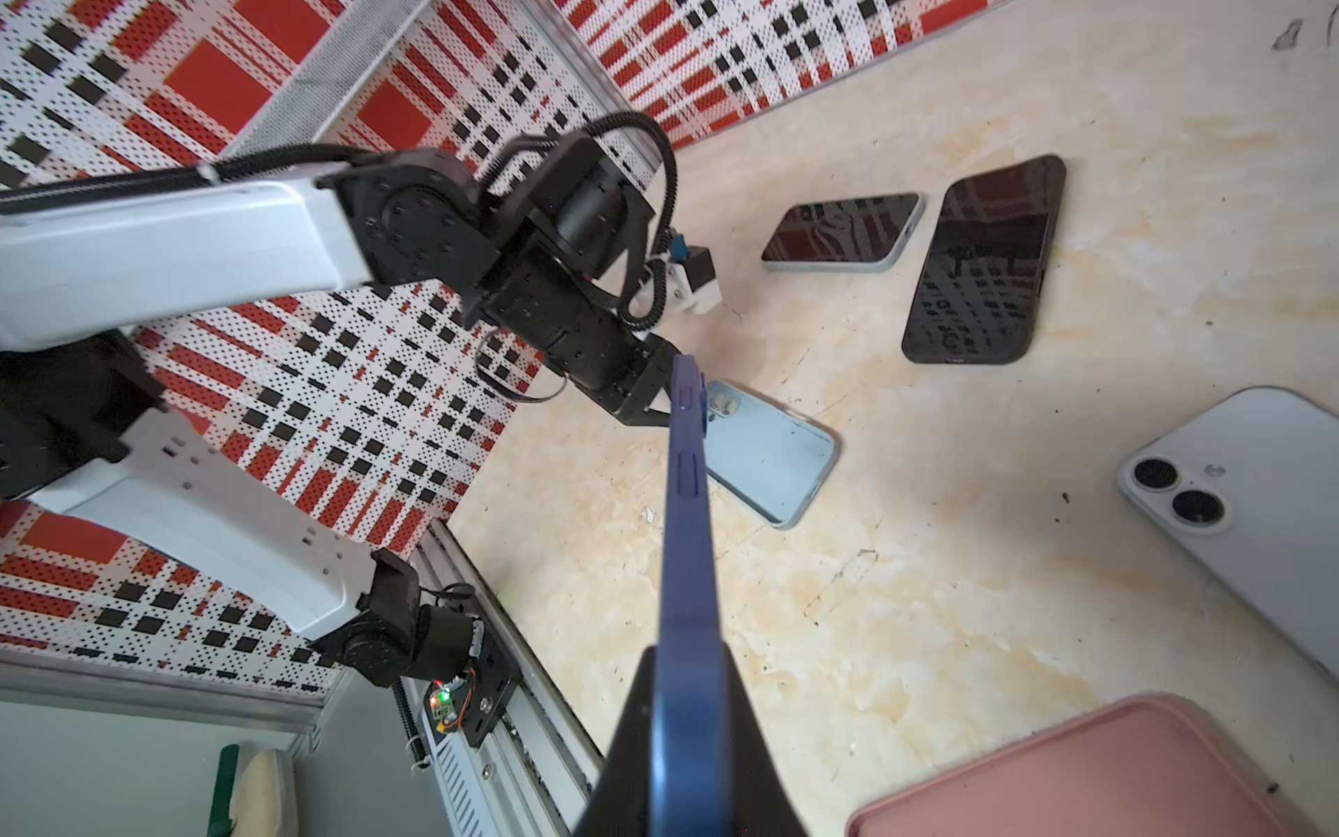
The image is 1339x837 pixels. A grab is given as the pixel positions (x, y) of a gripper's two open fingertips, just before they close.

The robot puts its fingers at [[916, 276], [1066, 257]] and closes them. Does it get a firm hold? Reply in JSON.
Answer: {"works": true}

